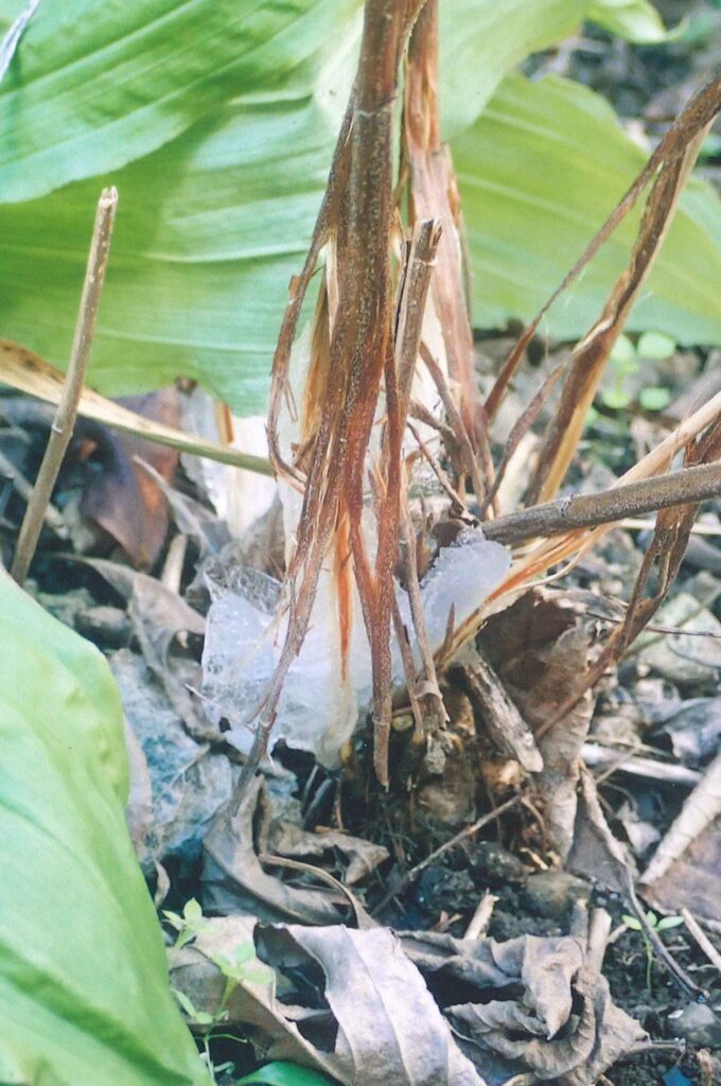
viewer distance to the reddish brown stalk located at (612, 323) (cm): 43
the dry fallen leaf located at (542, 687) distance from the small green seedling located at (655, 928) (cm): 7
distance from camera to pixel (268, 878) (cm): 43
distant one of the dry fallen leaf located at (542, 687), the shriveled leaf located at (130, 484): shriveled leaf
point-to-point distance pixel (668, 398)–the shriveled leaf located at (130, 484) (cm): 26
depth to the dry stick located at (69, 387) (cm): 44
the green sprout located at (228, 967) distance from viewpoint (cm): 38
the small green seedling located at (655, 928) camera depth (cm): 44
